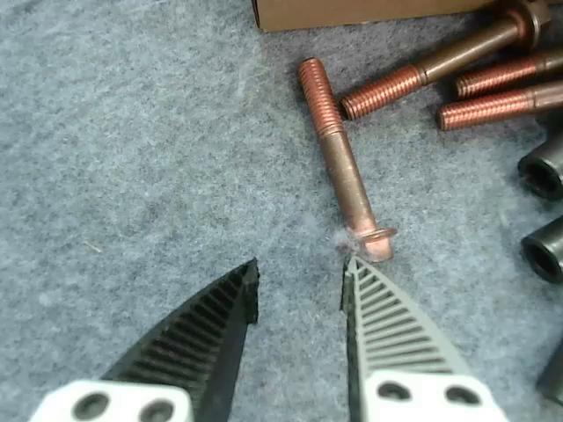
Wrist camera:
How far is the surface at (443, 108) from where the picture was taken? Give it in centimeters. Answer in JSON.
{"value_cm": 13.8}

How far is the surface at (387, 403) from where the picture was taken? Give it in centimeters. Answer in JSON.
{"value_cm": 7.3}

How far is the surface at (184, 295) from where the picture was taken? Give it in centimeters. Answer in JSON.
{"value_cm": 13.9}

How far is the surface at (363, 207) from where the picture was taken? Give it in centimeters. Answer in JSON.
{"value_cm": 13.1}

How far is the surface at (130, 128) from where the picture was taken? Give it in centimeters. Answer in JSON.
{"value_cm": 14.7}

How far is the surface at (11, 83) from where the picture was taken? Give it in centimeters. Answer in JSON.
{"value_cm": 15.0}

